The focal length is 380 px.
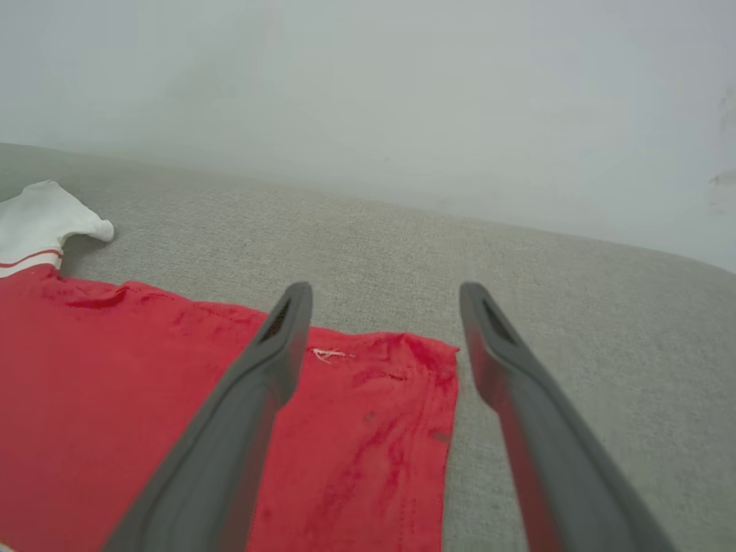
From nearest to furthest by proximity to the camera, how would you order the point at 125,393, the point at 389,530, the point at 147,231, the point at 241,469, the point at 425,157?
the point at 241,469
the point at 389,530
the point at 125,393
the point at 147,231
the point at 425,157

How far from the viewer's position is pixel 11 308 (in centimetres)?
24.2

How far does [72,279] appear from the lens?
266mm

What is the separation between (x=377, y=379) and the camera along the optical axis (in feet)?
0.692

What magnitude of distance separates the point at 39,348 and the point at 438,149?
1.546ft

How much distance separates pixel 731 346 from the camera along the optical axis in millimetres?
252

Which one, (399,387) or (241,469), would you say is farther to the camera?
(399,387)

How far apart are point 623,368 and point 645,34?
0.378 m

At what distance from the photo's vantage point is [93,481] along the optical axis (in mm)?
170

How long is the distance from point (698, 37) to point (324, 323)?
0.490m

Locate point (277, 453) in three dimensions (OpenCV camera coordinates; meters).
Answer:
(-0.043, 0.084, 0.180)

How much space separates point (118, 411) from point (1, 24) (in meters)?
0.780

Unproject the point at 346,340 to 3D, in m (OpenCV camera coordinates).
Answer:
(-0.013, 0.038, 0.223)

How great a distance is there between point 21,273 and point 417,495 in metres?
0.303

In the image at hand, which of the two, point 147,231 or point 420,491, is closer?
point 420,491

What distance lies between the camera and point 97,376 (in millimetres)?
209

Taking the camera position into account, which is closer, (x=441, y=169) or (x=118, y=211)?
(x=118, y=211)

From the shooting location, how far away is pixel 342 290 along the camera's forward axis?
0.891ft

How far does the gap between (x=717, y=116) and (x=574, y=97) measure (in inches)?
6.34

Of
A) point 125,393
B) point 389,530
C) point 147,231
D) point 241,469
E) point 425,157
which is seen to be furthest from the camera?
point 425,157

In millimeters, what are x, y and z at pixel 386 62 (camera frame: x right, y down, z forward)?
(23, -271, 469)

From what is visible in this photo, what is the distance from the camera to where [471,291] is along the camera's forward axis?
100 millimetres

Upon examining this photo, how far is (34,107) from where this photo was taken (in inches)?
26.62
